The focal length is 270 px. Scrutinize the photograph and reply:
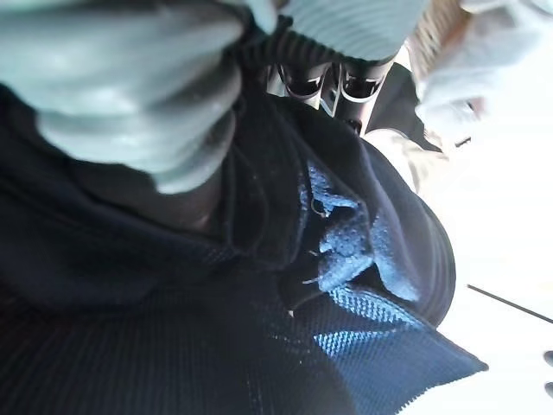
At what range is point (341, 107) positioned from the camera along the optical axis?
134mm

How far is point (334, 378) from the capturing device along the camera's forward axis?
3.67 inches

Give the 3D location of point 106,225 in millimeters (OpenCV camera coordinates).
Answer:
(-41, 1, 71)

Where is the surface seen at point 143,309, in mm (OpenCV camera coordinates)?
(-33, 24, 75)

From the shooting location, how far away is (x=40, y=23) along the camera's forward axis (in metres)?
0.04

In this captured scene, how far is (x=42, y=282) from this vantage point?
0.209 ft

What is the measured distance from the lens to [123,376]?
0.203 ft

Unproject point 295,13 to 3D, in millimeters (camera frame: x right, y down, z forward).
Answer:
(9, -60, 79)

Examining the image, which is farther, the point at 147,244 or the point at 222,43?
the point at 147,244

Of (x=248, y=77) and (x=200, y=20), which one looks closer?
(x=200, y=20)

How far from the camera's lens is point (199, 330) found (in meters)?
0.08

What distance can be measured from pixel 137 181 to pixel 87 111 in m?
0.02

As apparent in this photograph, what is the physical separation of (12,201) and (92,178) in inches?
0.70

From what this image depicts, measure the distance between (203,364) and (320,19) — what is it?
0.337 feet

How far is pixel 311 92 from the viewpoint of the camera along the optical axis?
0.13m

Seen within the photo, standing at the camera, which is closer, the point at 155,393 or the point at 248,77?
the point at 155,393

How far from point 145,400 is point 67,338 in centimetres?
2.3

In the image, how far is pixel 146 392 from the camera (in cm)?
6.2

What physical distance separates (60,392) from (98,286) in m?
0.02

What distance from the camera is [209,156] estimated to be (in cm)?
7.1

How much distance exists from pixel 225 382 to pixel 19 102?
8.1cm
